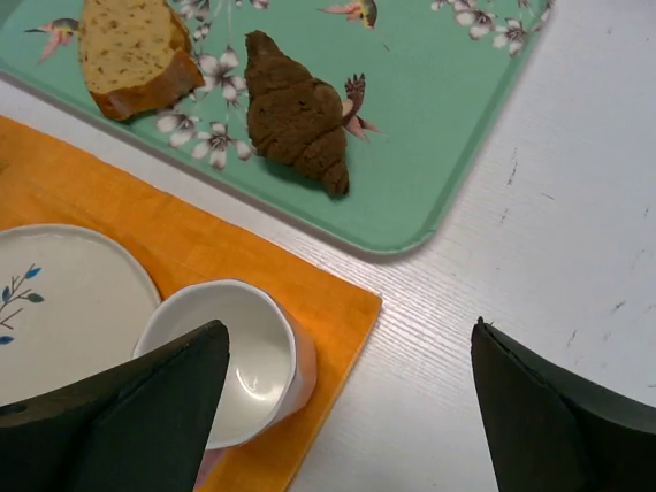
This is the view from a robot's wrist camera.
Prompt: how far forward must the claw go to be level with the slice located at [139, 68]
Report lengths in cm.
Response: I'd say 27.4 centimeters.

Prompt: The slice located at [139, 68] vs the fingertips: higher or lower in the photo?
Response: In the photo, the slice located at [139, 68] appears higher than the fingertips.

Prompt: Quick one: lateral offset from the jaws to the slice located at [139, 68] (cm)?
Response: Best guess: 17.8 centimeters left.

